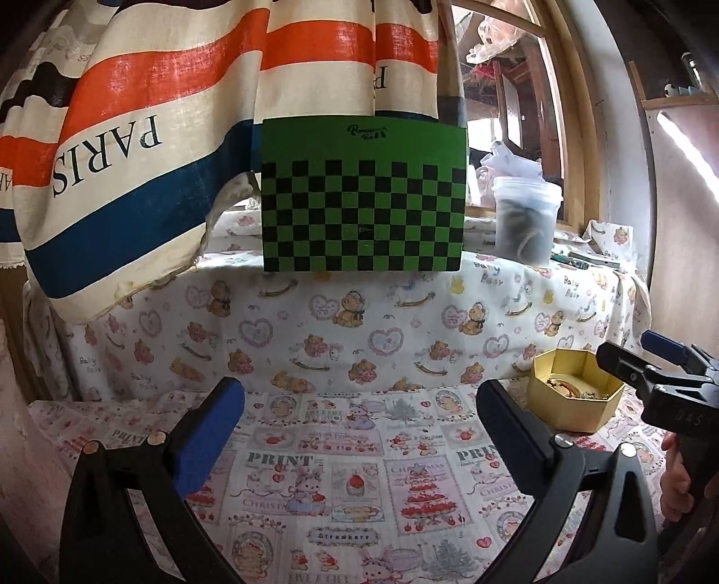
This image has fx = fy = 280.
- In this photo, does the box seen at [578, 410] lie less than 82 millimeters from the point the shot was taken from?
- No.
- What is the distance between the camera and the point at [128, 308]?
- About 238 millimeters from the camera.
- What's the range from the camera to the striped curtain seen at [180, 134]?
- Maybe 193 millimeters.
- Which of the point at [584, 301] or the point at [433, 209] is the shorter distance from the camera?
- The point at [433, 209] is closer.
